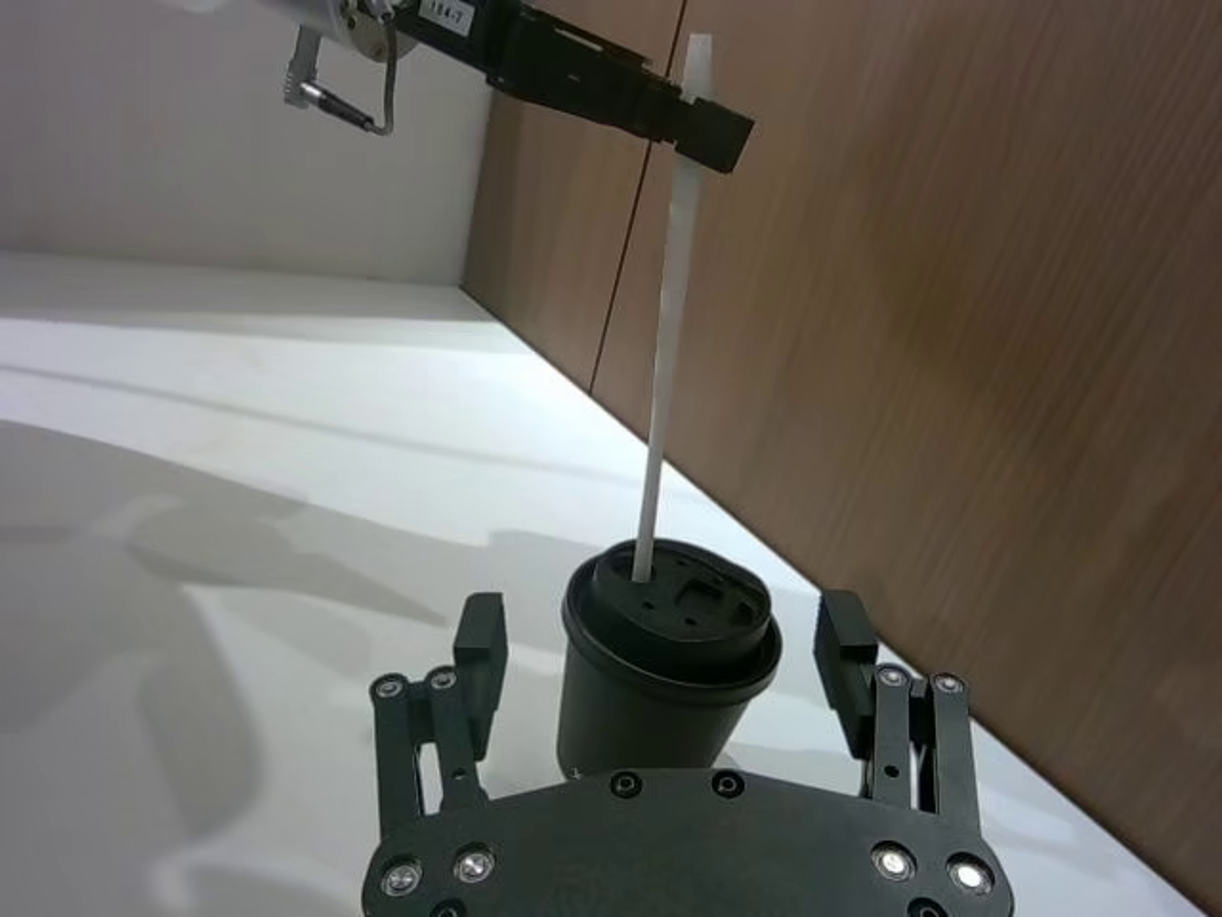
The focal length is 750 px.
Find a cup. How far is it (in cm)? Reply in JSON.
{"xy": [669, 660], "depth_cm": 27.1}
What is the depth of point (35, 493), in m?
0.429
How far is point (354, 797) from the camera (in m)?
0.304
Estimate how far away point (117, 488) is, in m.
0.451
